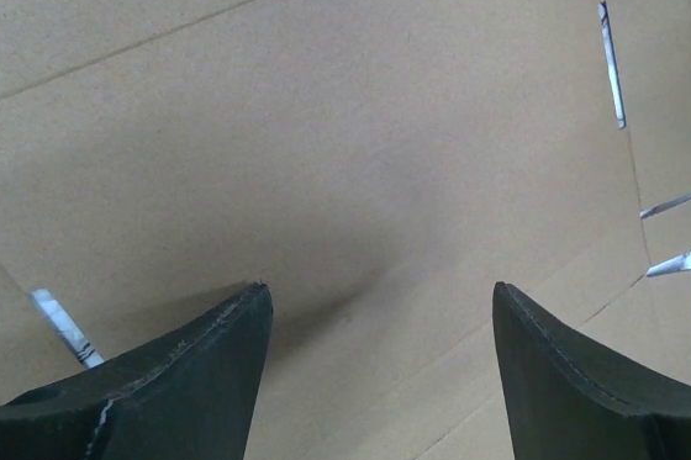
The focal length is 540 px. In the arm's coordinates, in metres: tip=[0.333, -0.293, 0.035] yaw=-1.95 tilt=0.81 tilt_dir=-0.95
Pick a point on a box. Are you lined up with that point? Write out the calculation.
Box: at (220, 106)
Going straight down, the gripper lands at: (348, 275)
Error right in the picture ~ -0.036 m
Error up in the picture ~ 0.051 m
Picture right, in the arm's axes = (cos(yaw), sin(yaw)) = (cos(-1.95), sin(-1.95)) = (-0.370, -0.929)
Picture up, in the arm's axes = (-sin(yaw), cos(yaw)) = (0.929, -0.370)
Move = error right * picture right + error up * picture up = -0.036 * (-0.370, -0.929) + 0.051 * (0.929, -0.370) = (0.061, 0.015) m
Goal = tip + move = (0.333, -0.293) + (0.061, 0.015) = (0.394, -0.278) m
Distance to move = sqrt(0.061**2 + 0.015**2) = 0.063 m
Lined up (within 0.02 m)? 0.063 >= 0.02, so no
